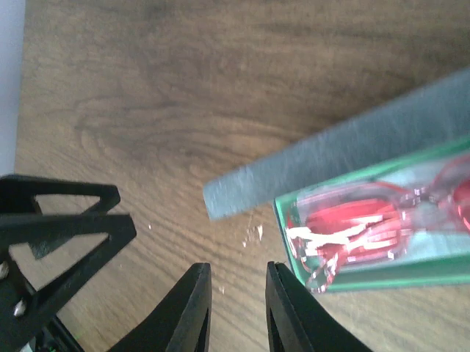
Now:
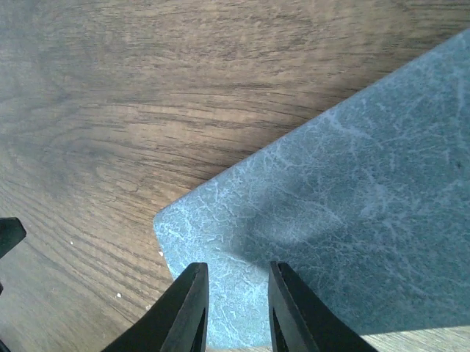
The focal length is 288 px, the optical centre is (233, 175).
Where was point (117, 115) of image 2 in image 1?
[220, 125]
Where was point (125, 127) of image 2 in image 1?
[226, 135]
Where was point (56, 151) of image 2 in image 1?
[150, 147]
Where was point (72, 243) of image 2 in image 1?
[150, 227]
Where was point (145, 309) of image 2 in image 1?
[217, 290]
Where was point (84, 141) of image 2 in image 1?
[181, 142]
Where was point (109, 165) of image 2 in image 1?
[204, 165]
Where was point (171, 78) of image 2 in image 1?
[280, 103]
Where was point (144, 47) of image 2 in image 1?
[257, 75]
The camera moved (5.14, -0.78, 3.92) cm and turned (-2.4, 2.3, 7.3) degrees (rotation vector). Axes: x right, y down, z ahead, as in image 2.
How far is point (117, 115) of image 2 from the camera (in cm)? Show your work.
Same point in image 1: (220, 125)
Lens distortion: small
Corrected for the turn = (220, 125) rotated by (2.4, -2.3, -7.3) degrees = (201, 115)
Disparity in x = 201 − 117 = 84 px
Pixels from centre = 201 − 233 = -32 px
Depth = (focal length × move right − pixels from centre × move ahead) ÷ disparity = (288 × 5.14 − (-32) × 3.92) ÷ 84 = (1480.32 − (-125.44)) ÷ 84 = 1605.76 ÷ 84 = 19.1 cm
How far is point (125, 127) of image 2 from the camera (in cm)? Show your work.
Same point in image 1: (226, 135)
Lens distortion: small
Corrected for the turn = (226, 135) rotated by (2.4, -2.3, -7.3) degrees = (209, 125)
Disparity in x = 209 − 125 = 84 px
Pixels from centre = 209 − 233 = -24 px
Depth = (focal length × move right − pixels from centre × move ahead) ÷ disparity = (288 × 5.14 − (-24) × 3.92) ÷ 84 = (1480.32 − (-94.08)) ÷ 84 = 1574.4 ÷ 84 = 18.7 cm
